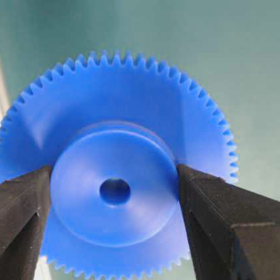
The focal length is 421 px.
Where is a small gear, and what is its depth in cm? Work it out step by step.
Location: (115, 191)
Opposite edges: (51, 262), (169, 67)
Span in pixels = sqrt((169 - 51)^2 + (262 - 67)^2) = 228 px
Physical span: about 9.6 cm
Distance from the camera = focal length * physical span / span in pixels = 421 * 9.6 / 228 = 17.7 cm
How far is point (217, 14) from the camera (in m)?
0.277
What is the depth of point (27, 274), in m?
0.131
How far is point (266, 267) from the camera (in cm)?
8.3
